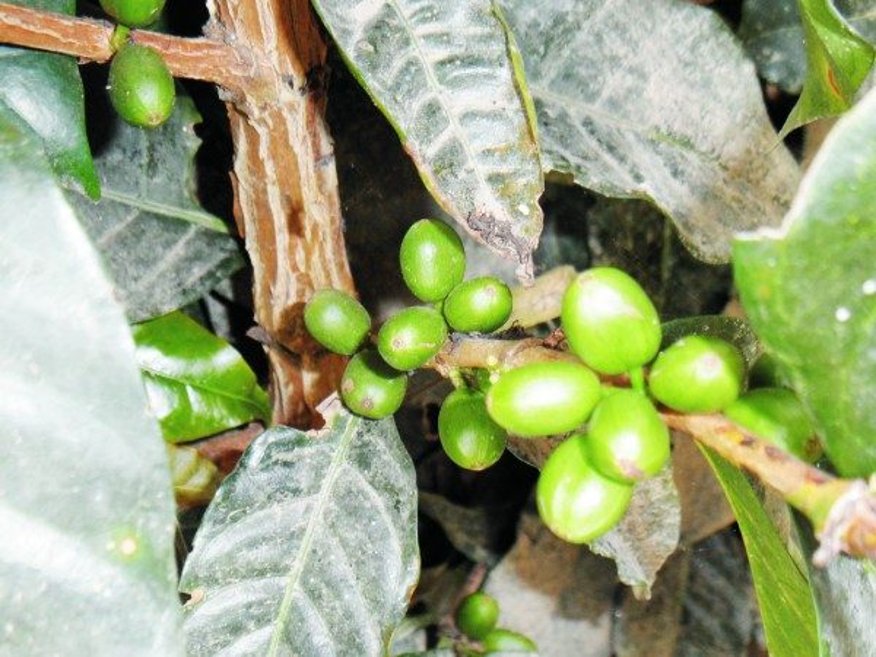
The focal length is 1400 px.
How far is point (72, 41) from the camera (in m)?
0.23
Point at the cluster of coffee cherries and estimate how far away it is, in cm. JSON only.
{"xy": [554, 386], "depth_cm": 18.5}
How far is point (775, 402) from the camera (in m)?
0.18
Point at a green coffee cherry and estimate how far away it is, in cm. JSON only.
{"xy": [543, 397], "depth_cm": 18.4}
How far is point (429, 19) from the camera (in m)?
0.22
